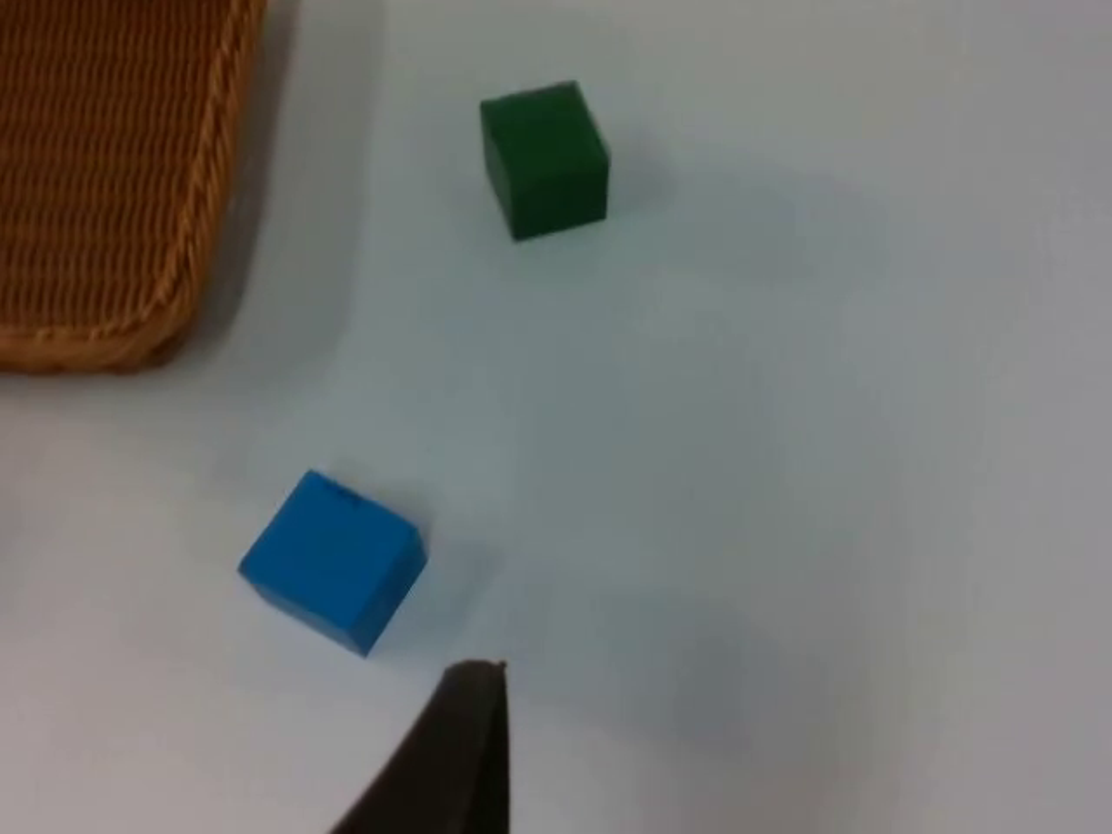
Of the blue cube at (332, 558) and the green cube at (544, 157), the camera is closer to the blue cube.
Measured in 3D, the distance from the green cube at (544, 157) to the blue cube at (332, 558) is 8 inches.
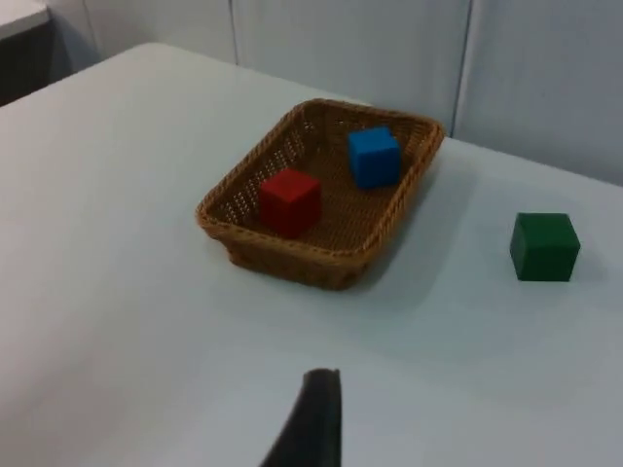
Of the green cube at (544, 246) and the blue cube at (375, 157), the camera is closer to the green cube.
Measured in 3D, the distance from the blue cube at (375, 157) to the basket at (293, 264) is 7 inches.
